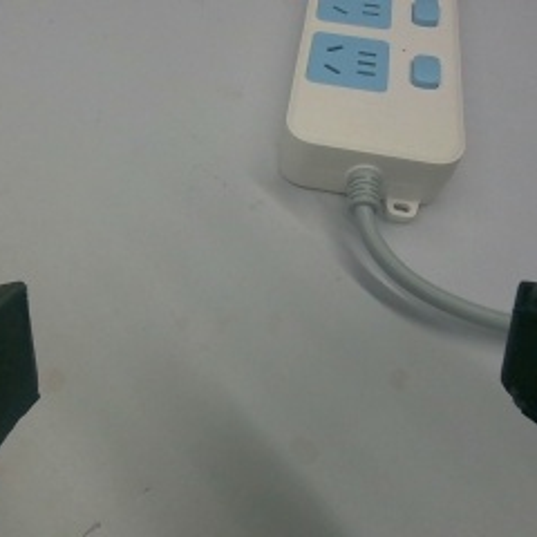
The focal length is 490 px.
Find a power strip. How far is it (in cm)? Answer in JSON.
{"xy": [374, 104], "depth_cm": 19.7}
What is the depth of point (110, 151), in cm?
22.2
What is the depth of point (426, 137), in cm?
18.9
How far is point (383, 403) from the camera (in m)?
0.167
